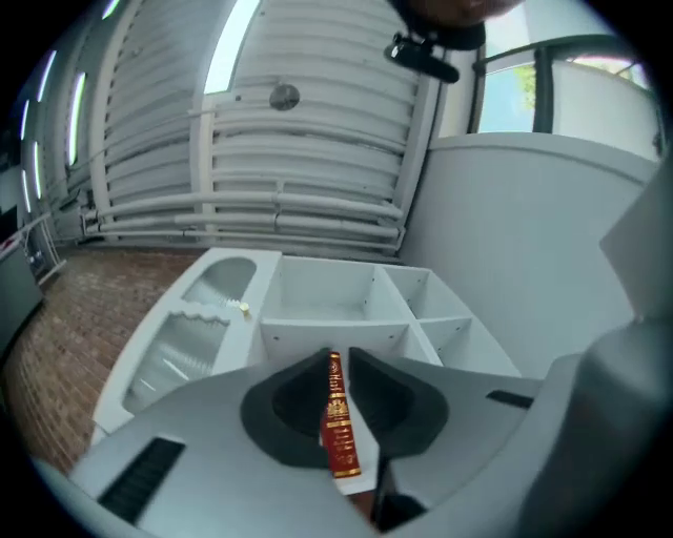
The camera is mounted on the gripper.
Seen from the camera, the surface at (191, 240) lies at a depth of 1.104 meters.
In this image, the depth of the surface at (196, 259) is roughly 0.994 meters.
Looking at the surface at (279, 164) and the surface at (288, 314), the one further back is the surface at (279, 164).
